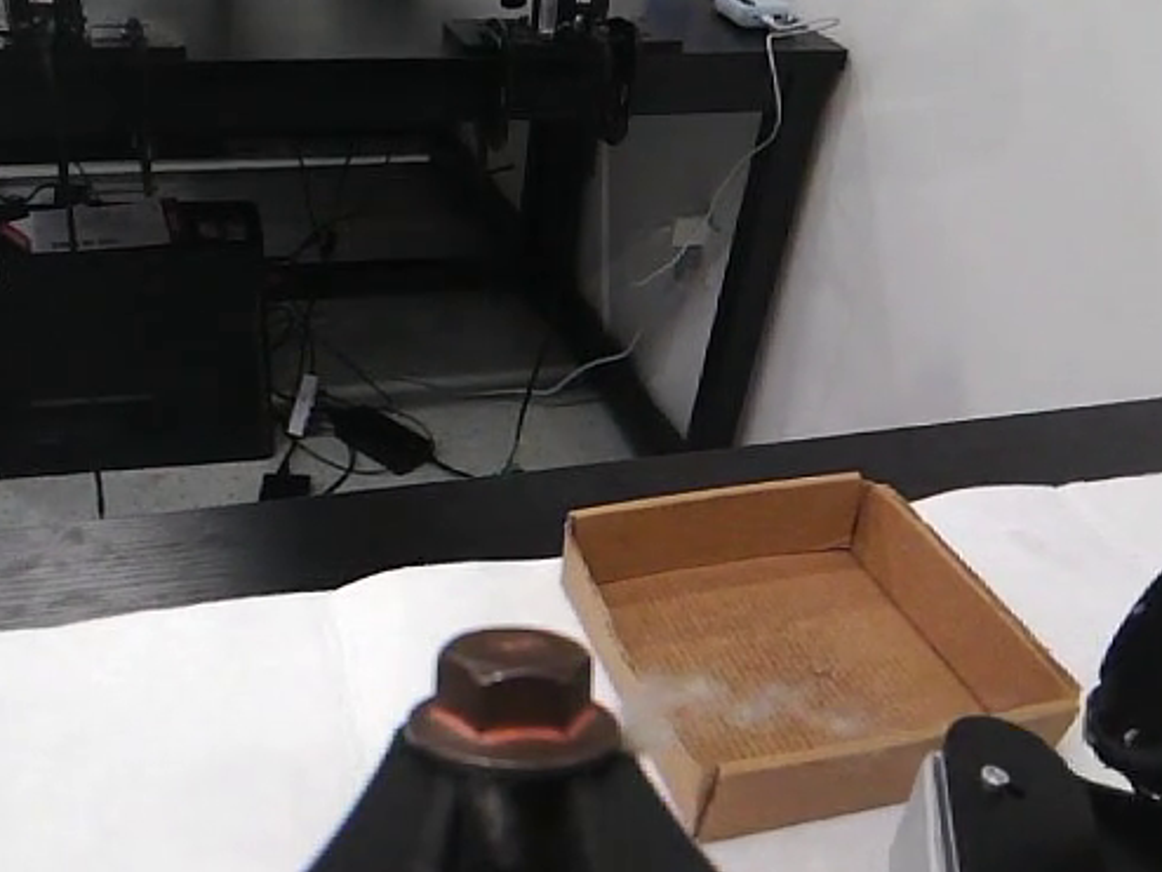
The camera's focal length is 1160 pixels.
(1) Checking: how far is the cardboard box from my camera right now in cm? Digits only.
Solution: 42.9
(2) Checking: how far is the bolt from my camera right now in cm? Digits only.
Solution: 10.8
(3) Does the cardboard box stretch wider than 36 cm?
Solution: nope
